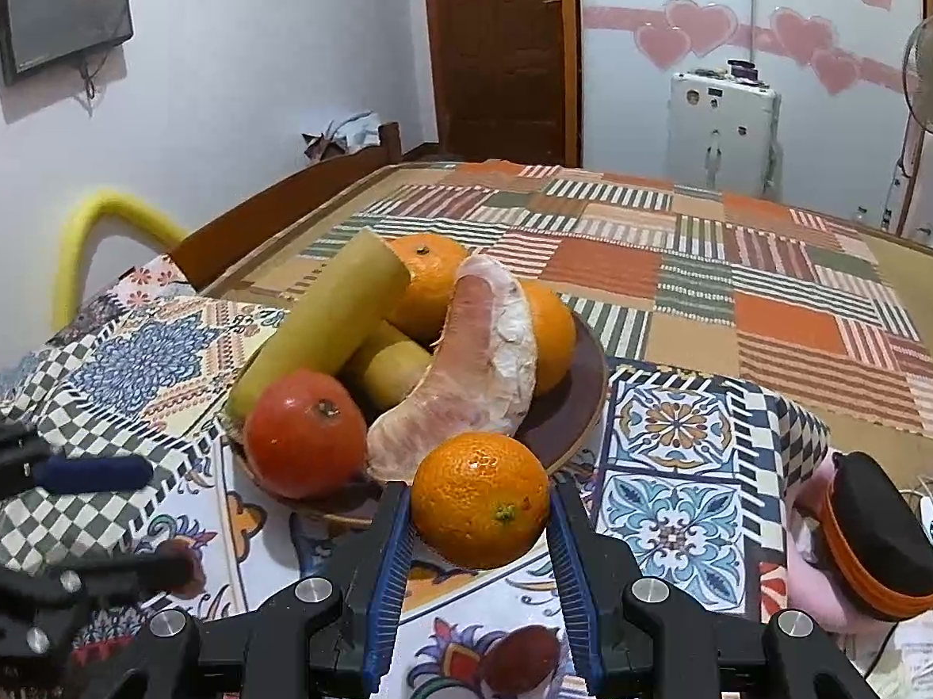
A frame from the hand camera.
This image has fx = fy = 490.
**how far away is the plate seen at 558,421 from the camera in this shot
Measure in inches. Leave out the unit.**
8.7

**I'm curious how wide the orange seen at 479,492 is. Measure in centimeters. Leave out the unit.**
3.2

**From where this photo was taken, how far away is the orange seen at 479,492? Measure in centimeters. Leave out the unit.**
10.7

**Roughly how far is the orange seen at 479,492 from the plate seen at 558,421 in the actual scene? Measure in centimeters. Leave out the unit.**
11.9

